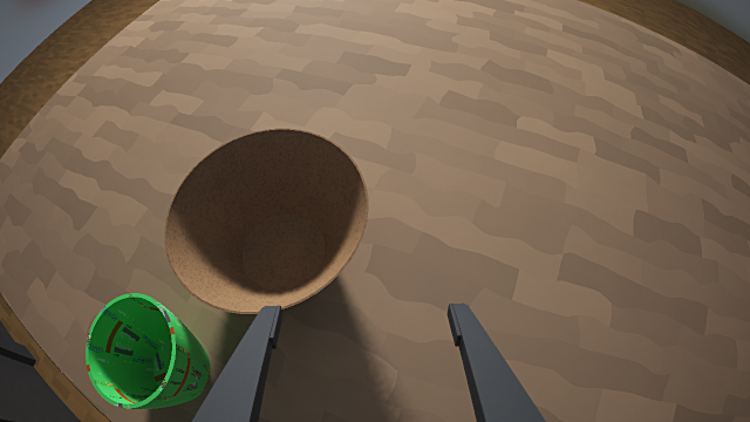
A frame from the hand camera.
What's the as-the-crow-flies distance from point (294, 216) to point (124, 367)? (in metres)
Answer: 0.221 meters.
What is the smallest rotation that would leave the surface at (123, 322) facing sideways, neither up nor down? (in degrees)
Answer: 6 deg.
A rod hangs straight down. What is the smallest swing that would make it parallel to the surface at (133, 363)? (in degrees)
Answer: 11 deg.
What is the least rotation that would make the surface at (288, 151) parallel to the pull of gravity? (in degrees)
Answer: 28 deg.
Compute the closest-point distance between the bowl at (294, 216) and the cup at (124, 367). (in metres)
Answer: 0.022 meters.
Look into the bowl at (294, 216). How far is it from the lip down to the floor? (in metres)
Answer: 0.077 meters.
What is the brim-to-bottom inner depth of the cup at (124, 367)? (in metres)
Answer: 0.081 meters.
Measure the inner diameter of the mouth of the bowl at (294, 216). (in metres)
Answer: 0.169 meters.
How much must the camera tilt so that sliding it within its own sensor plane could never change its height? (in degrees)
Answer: 32 deg.
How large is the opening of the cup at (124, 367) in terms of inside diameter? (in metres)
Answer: 0.082 meters.
